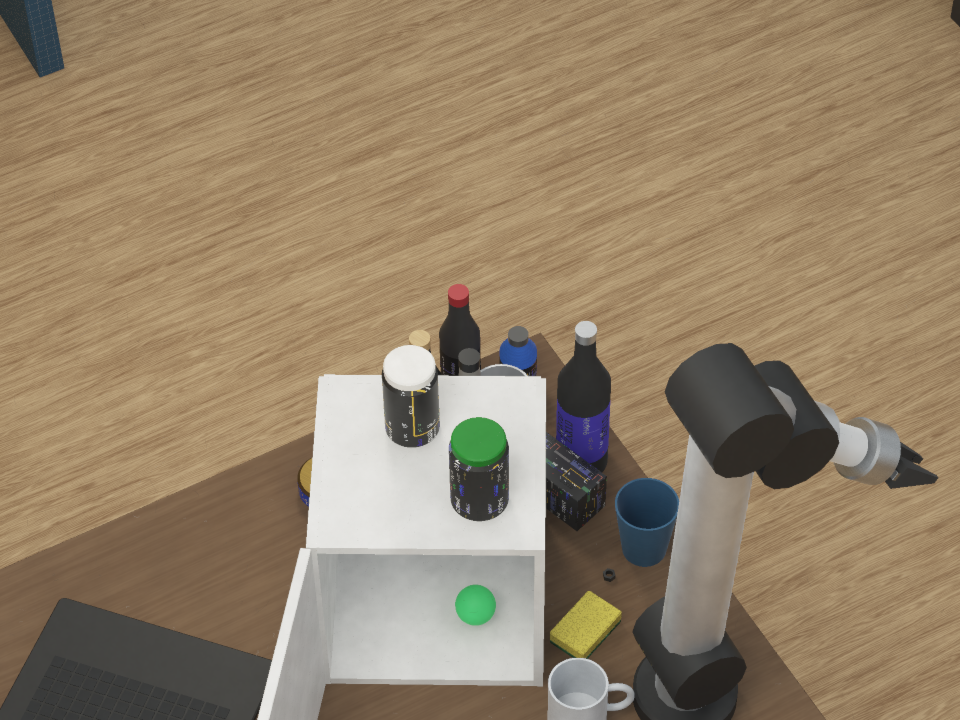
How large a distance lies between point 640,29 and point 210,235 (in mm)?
1024

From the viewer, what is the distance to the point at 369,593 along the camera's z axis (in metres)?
3.623

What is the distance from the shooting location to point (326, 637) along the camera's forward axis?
11.361ft

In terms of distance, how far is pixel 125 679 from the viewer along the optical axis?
11.613 feet

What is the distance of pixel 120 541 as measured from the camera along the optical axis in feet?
12.137

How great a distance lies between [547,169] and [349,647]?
175.1 cm

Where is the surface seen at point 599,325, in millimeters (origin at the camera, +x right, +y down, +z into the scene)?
(225, -65, 4854)

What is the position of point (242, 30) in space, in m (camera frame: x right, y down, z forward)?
(-0.494, -0.685, 5.361)

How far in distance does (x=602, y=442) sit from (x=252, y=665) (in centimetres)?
59.6

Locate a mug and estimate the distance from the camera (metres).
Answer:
(582, 691), 3.525 metres

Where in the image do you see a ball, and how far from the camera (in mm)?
(475, 605), 3547 mm

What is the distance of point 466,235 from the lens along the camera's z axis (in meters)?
4.999

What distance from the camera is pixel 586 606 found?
3.590 meters

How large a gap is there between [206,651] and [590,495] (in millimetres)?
584

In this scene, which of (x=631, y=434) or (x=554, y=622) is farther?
(x=631, y=434)

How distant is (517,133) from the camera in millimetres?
5168

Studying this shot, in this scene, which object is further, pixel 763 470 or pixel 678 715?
pixel 678 715

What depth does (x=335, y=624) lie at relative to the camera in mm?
3591

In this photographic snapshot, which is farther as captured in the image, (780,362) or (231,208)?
(231,208)
